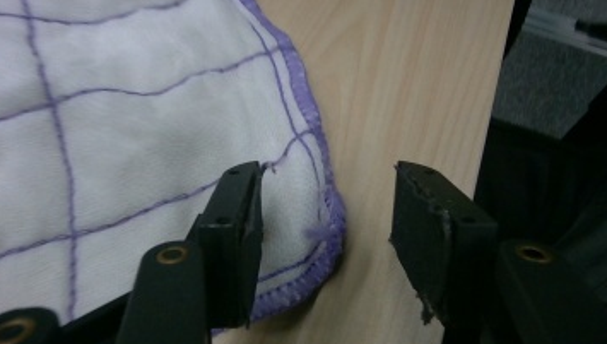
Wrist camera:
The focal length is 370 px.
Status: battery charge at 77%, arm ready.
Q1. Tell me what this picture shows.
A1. It shows a white cloth with purple stitching lying on a light wooden surface, with black gripper jaws in front of it.

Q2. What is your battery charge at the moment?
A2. My battery charge is at 77%.

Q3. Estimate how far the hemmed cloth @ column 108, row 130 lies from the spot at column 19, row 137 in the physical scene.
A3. 0.030m

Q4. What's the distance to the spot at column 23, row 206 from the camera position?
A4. 0.119m

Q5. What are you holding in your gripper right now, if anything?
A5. Nothing; the jaws are open.

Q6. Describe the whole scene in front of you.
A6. A white cloth with a purple stitched border and a grid of purple lines lies on a light wood-grain tabletop. My two black gripper jaws are open near its corner. Beyond the table's edge on the right, there is a dark area and some grey floor.

